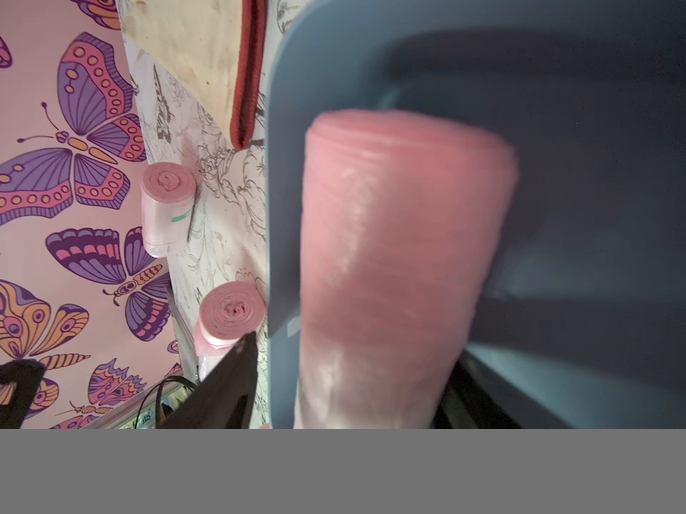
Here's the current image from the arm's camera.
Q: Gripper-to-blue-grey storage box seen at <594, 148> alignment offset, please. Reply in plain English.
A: The offset is 56 mm to the right and 75 mm up.
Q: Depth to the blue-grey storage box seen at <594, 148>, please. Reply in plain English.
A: Maybe 53 mm.
